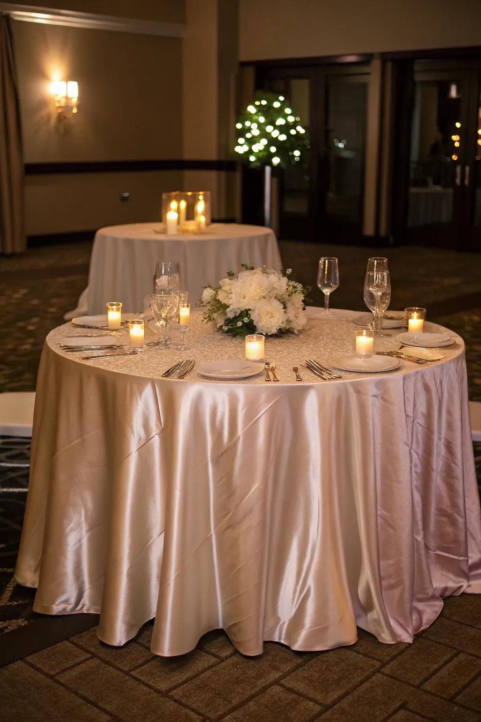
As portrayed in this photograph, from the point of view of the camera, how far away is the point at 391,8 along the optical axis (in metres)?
11.2

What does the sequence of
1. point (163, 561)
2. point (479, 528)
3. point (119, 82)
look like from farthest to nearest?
point (119, 82) > point (479, 528) > point (163, 561)

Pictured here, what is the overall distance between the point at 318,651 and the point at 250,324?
1.08 m

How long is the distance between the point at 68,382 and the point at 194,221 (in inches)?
145

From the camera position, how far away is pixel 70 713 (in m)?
2.26

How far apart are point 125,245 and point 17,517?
9.09 ft

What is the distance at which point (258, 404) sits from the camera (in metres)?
2.43

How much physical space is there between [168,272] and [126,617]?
1107mm

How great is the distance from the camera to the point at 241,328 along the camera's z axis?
9.80 ft

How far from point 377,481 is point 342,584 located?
315mm

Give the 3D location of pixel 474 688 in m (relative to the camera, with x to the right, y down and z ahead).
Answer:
(0.63, 0.89, 2.38)

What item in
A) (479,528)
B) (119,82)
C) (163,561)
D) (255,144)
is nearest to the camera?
(163,561)

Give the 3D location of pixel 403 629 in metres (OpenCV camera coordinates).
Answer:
(0.49, 0.80, 2.63)

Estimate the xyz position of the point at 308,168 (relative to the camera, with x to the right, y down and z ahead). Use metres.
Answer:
(0.99, -2.80, 12.74)

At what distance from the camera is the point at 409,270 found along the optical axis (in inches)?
391

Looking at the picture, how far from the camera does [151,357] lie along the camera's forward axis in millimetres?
2750

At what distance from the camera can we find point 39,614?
9.10 ft

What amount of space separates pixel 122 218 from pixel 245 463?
10.9m

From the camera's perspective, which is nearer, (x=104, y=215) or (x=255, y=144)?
(x=255, y=144)

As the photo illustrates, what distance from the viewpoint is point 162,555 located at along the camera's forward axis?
2559 millimetres

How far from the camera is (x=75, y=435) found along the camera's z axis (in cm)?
269

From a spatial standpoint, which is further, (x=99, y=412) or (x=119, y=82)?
(x=119, y=82)

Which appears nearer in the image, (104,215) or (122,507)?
(122,507)
